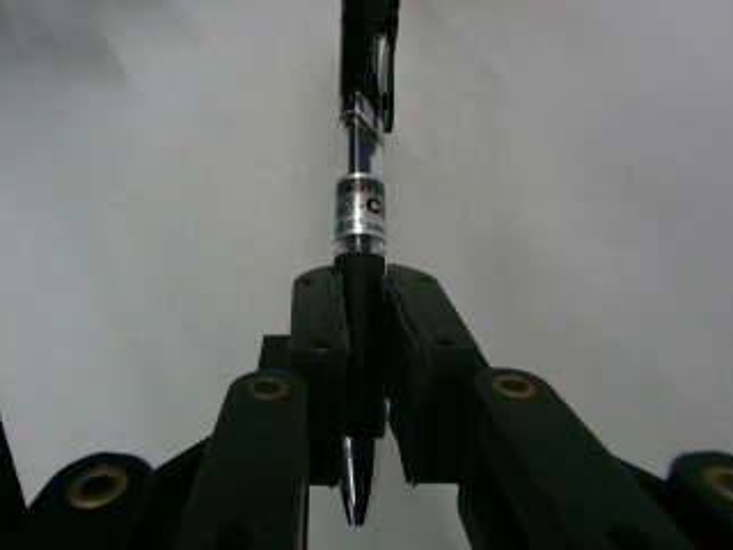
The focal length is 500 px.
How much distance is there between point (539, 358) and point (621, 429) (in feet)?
0.091

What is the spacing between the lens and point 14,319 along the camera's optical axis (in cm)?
17.0

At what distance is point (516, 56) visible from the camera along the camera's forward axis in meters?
0.184

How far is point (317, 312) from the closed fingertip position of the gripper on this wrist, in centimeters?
3.0

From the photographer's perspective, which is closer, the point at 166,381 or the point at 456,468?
the point at 456,468

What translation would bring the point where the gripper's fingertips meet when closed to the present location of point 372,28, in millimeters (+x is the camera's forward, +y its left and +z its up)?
(2, -4, 63)

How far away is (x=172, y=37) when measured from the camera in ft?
0.672

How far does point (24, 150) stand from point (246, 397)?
0.194 metres

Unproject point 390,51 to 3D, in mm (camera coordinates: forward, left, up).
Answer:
(119, -5, 53)

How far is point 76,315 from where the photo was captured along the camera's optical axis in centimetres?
16.9

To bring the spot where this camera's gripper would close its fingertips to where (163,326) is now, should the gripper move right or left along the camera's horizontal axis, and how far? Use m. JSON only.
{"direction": "left", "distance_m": 0.067}

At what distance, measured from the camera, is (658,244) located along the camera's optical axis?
0.520ft

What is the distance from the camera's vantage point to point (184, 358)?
160 mm

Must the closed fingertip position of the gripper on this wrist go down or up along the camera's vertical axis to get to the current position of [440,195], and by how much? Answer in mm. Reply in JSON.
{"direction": "up", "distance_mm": 33}

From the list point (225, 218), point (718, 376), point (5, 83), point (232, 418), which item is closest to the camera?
point (232, 418)

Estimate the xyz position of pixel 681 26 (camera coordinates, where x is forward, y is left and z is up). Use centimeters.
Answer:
(18.1, -10.7, 8.5)

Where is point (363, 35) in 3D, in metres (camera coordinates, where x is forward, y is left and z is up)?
(0.113, 0.001, 0.054)

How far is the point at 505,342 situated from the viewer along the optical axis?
15.3 centimetres

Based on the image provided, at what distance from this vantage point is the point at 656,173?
0.543 ft

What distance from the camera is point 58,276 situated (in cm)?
17.4

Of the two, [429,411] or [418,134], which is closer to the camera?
[429,411]

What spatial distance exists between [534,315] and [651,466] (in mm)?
49

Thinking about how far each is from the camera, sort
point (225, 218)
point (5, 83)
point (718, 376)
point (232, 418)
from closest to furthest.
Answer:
point (232, 418)
point (718, 376)
point (225, 218)
point (5, 83)

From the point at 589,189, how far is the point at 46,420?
7.66 inches

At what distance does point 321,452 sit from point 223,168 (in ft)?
0.440

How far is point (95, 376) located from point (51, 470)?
0.032 m

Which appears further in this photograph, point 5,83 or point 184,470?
point 5,83
